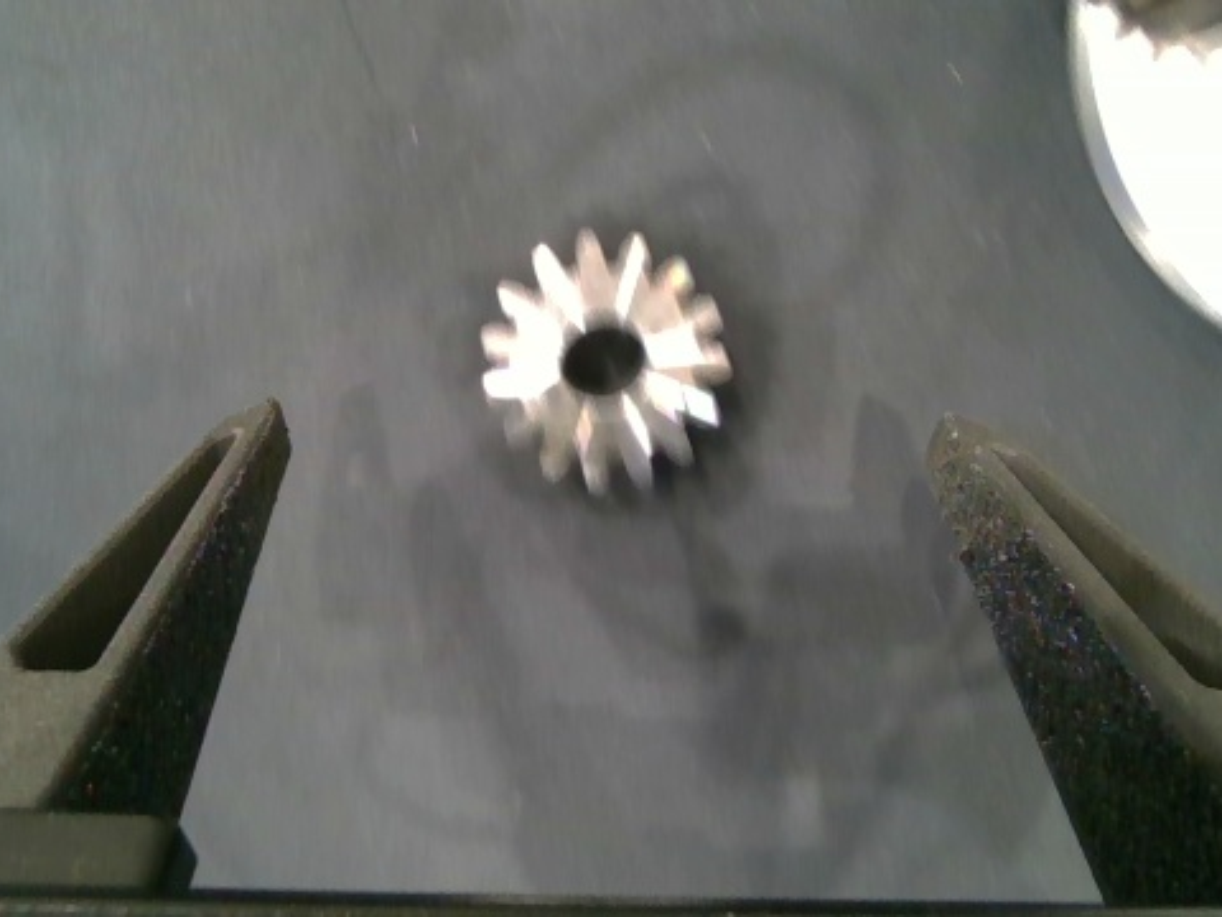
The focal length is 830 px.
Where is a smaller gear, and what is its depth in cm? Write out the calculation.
Position in the image: (604, 365)
Opposite edges: (527, 441), (691, 277)
Apparent size = sqrt((691 - 527)^2 + (441 - 277)^2) = 232 px
Real size ≈ 3.9 cm
Distance from the camera = focal length * real size / apparent size = 830 * 3.9 / 232 = 14.0 cm
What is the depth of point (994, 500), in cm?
10.5
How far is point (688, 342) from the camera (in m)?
0.140
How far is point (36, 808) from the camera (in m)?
0.063
